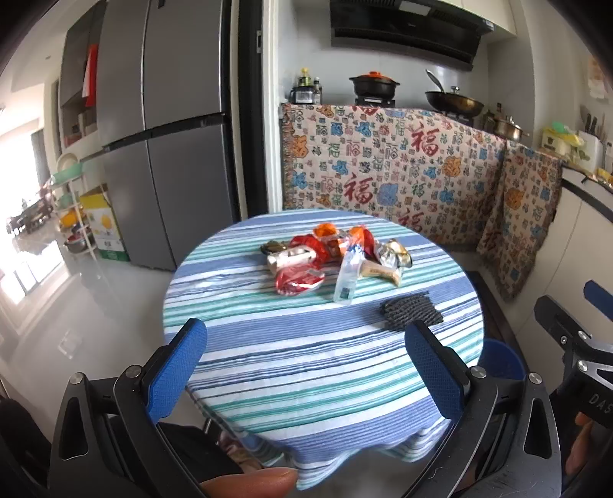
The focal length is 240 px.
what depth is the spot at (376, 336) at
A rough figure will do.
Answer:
Around 35 cm.
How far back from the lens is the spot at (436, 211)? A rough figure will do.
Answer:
That's 88 cm.
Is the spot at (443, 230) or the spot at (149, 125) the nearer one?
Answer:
The spot at (149, 125) is in front.
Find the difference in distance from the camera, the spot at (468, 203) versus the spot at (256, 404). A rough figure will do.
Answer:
My estimate is 59 cm.
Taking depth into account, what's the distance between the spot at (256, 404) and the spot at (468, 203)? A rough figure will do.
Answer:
~105 cm
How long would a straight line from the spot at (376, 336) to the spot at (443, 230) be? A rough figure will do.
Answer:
Estimated: 80 cm.
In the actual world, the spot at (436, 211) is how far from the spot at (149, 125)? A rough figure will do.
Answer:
Approximately 124 cm.
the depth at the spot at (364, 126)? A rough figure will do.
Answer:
Roughly 74 cm from the viewpoint.
